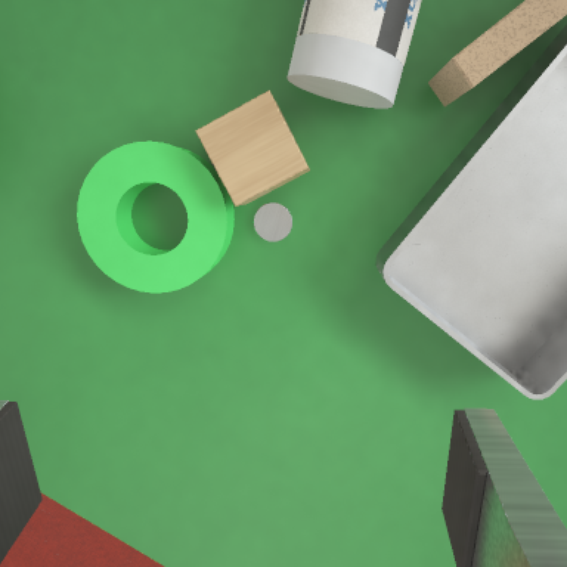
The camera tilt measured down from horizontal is 79 degrees.
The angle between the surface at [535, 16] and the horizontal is 0 degrees.
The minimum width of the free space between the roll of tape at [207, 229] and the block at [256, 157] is 0.5 cm.
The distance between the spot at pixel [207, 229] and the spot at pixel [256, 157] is 4.1 cm.
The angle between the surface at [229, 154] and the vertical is 90 degrees.
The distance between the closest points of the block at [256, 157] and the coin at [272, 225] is 0.4 cm.
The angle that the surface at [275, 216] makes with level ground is 0 degrees.
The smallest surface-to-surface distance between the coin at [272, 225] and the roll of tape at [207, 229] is 0.9 cm.
